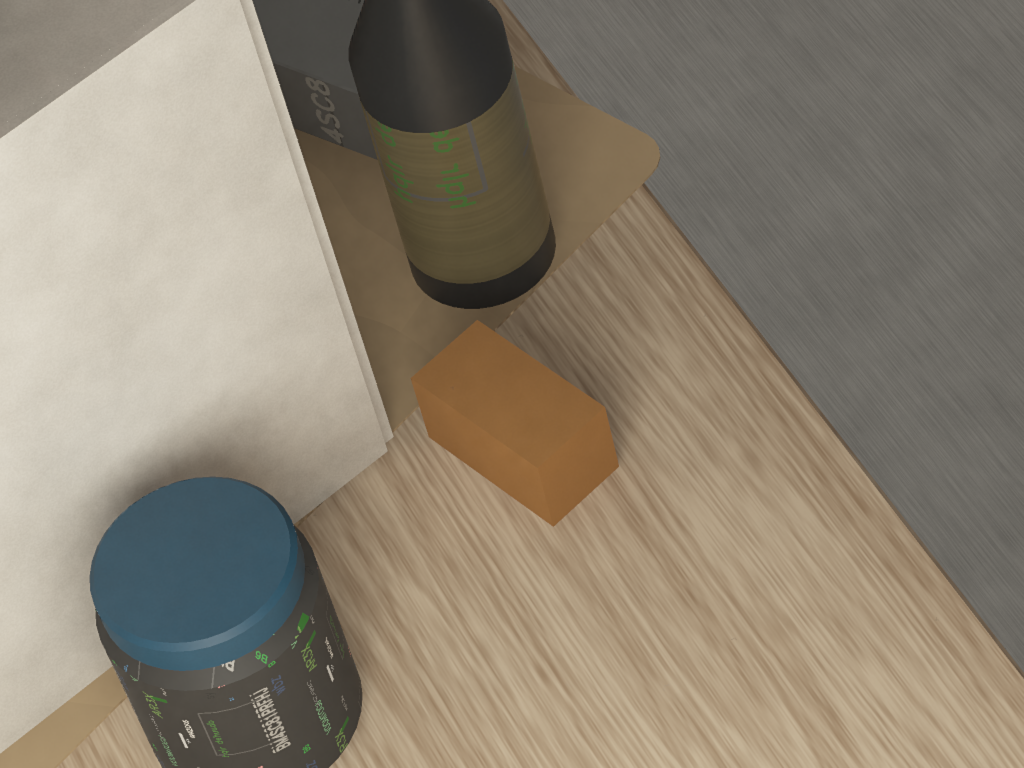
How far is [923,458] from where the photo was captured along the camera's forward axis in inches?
74.99

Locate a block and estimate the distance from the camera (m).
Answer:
(515,422), 1.141 m

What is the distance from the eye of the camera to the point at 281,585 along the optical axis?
1.038 m

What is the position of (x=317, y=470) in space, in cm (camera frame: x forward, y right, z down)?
(116.5, -7.0, 3.1)

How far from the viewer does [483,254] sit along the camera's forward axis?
119.9 centimetres

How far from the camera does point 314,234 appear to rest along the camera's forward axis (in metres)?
1.093

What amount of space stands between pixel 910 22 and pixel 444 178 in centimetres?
101.5

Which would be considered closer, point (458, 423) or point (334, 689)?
point (334, 689)

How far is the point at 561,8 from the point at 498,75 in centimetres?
105.4

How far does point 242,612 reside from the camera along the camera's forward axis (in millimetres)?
1033

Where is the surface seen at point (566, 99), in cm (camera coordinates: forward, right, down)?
(128.2, 2.2, -11.2)

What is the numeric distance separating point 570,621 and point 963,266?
35.94 inches

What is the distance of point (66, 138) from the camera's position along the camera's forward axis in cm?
99.1

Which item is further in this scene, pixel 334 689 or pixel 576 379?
pixel 576 379

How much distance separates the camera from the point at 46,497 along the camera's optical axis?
107.5cm

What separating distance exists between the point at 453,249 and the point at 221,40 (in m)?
0.204

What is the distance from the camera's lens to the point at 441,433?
117.6cm

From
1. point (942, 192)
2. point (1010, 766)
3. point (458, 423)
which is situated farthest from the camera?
point (942, 192)
